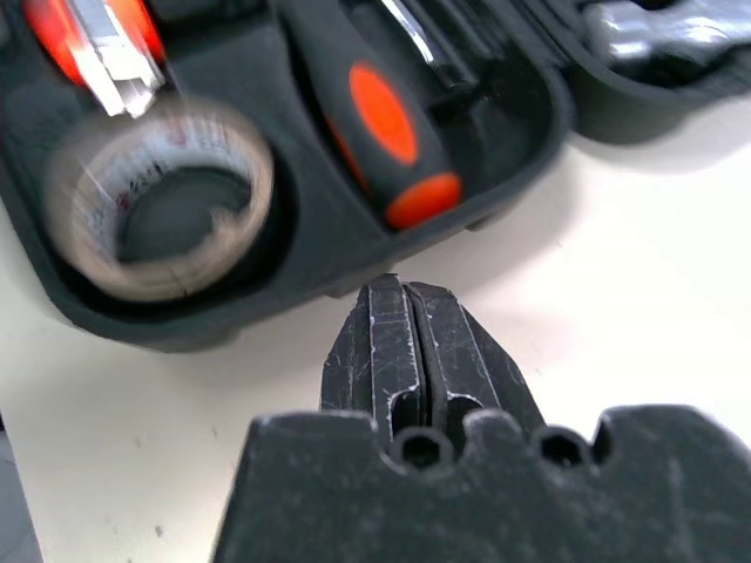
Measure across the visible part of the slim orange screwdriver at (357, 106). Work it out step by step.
Actual size ~ 2.4 cm
Edges: (327, 122), (402, 84)
Size in the image = sqrt((402 - 327)**2 + (122 - 84)**2) = 84 px
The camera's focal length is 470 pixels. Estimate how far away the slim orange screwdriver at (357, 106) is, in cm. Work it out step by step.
Depth = focal length * actual size / size in the image = 470 * 2.4 / 84 = 13.4 cm
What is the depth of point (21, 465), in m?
0.12
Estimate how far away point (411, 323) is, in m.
0.08
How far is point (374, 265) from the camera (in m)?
0.11
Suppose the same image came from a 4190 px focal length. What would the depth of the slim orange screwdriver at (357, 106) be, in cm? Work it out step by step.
Depth = focal length * actual size / size in the image = 4190 * 2.4 / 84 = 119.7 cm
